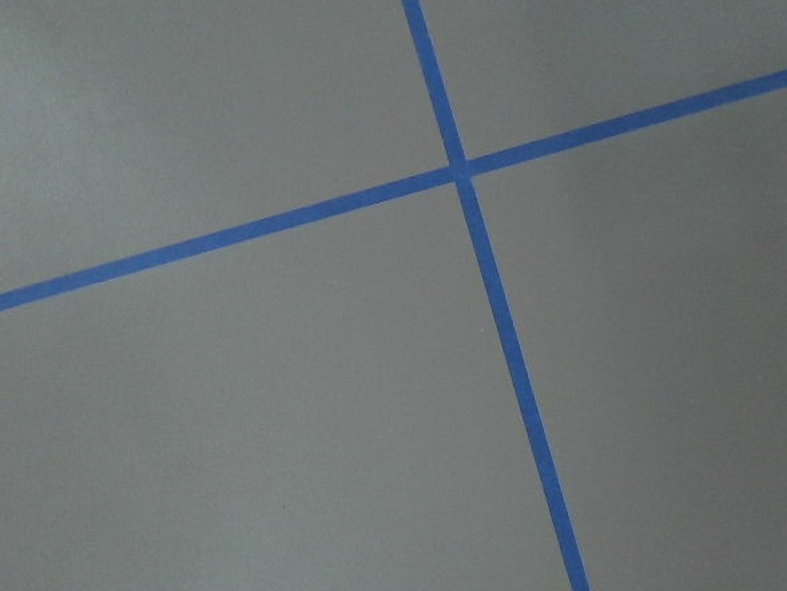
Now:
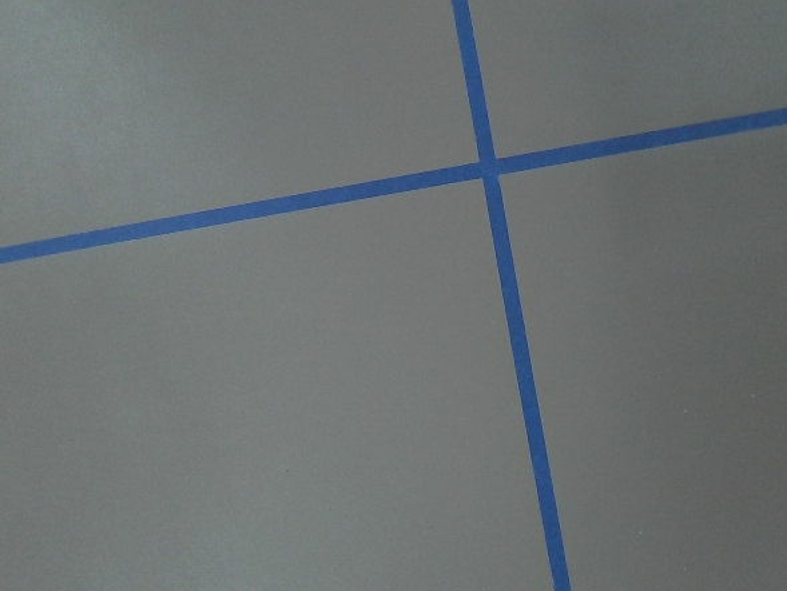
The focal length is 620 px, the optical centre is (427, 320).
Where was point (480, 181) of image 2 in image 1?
[452, 185]
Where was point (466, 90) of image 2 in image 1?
[428, 92]
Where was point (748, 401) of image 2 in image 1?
[753, 383]
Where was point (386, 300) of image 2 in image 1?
[368, 319]
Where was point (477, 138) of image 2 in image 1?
[444, 141]
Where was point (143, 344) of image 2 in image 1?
[119, 392]
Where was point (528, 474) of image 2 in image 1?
[535, 483]
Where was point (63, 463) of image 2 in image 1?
[48, 526]
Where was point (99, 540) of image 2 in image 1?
out of view
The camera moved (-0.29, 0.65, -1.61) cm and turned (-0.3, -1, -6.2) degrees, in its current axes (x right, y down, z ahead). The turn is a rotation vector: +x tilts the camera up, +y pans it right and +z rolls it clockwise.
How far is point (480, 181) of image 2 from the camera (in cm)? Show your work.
Same point in image 1: (452, 185)
Lens distortion: small
Without the rotation = (452, 185) rotated by (0.3, 1, 6.2) degrees = (478, 186)
Shift in y = 186 − 181 = 5 px, too small to triangulate
Depth ≈ 38.2 cm
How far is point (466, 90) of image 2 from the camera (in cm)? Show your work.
Same point in image 1: (428, 92)
Lens distortion: small
Without the rotation = (428, 92) rotated by (0.3, 1, 6.2) degrees = (464, 90)
Shift in x = 464 − 466 = -2 px, too small to triangulate
Depth ≈ 38.3 cm
